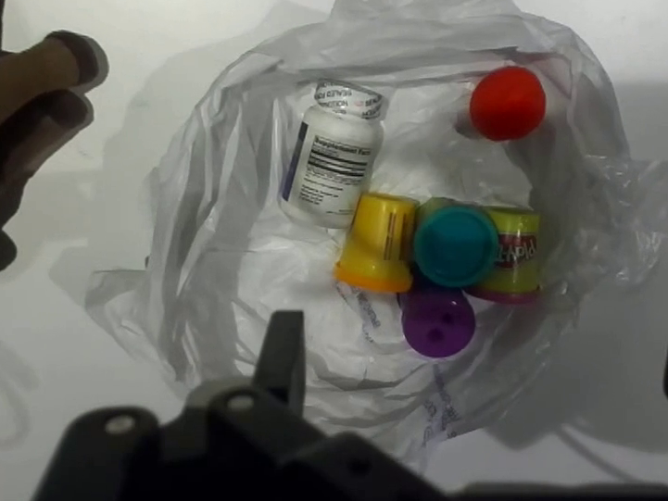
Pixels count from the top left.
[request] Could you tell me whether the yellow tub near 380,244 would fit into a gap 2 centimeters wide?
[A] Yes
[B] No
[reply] B
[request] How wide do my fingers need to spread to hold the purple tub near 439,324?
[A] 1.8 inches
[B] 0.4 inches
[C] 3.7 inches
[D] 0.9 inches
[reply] A
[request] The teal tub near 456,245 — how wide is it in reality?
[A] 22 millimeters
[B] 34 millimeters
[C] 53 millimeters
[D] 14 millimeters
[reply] C
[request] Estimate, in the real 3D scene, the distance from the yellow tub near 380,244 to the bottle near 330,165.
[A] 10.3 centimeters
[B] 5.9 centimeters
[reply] B
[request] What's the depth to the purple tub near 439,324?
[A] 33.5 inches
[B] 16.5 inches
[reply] B
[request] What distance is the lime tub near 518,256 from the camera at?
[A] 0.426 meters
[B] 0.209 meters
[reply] A
